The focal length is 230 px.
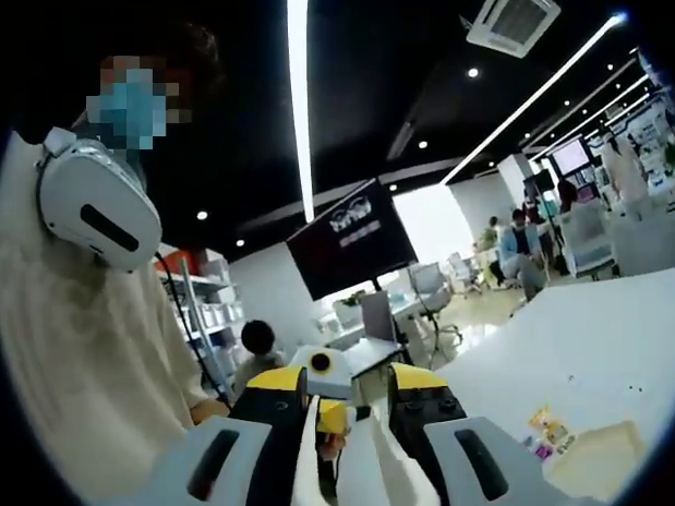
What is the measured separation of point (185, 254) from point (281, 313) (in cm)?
221.8

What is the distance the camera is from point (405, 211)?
507.5 cm

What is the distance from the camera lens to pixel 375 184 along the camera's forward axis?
837mm

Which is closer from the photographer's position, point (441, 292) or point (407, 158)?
point (441, 292)

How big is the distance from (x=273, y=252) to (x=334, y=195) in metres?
1.747

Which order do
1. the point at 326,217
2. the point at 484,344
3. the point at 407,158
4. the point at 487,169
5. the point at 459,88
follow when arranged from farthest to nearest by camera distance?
the point at 487,169 → the point at 407,158 → the point at 459,88 → the point at 326,217 → the point at 484,344

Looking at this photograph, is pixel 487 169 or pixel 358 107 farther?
pixel 487 169

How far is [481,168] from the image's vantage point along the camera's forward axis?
16.102 feet

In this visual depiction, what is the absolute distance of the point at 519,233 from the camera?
2.036 meters

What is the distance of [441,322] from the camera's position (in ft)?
11.010

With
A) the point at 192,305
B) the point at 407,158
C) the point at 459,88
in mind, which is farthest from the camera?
the point at 407,158

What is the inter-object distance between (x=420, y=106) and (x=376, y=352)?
314.4 cm

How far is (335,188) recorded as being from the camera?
4.029m

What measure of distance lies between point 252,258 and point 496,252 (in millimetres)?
4642

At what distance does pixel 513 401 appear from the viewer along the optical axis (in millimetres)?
347

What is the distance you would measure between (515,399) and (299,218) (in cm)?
467.7

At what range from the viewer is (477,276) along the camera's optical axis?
13.166ft

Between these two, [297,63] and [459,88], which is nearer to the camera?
[297,63]

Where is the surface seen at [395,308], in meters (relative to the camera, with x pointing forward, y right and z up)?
(2.366, 0.616, -0.589)

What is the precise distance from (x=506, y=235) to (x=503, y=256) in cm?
26.5

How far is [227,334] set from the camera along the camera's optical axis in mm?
2957

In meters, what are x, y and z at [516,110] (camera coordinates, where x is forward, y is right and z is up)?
(2.311, 2.821, 2.328)

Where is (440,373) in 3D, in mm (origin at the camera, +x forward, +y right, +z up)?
(693, 368, -436)
